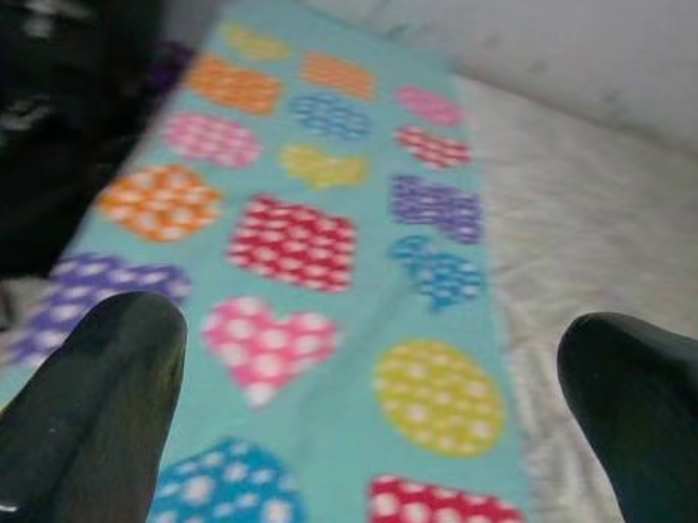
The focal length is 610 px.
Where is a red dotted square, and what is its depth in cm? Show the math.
Location: (287, 242)
Opposite edges: (236, 228), (352, 258)
Apparent span = sqrt((352 - 236)^2 + (258 - 228)^2) = 120 px
True span: about 13.6 cm
Depth = focal length * true span / apparent span = 610 * 13.6 / 120 = 69.1 cm
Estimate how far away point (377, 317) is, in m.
0.649
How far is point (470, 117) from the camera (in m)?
1.162
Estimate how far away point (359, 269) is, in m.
0.699
